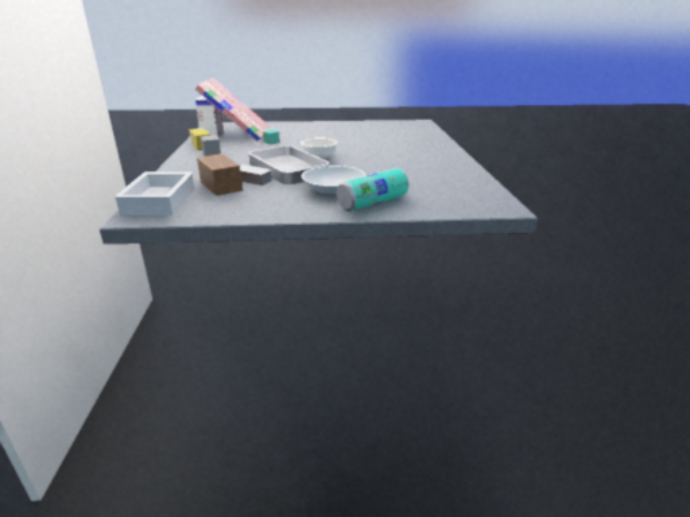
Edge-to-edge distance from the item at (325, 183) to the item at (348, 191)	1.1 centimetres
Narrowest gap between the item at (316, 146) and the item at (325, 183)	11.9 centimetres
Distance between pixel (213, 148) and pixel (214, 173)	26.6 centimetres
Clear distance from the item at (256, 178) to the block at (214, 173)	0.9 centimetres
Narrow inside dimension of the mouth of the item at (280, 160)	10.4 centimetres
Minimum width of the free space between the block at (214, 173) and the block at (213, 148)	16.0 centimetres
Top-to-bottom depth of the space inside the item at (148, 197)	2.7 centimetres
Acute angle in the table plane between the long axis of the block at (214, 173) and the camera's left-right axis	57 degrees
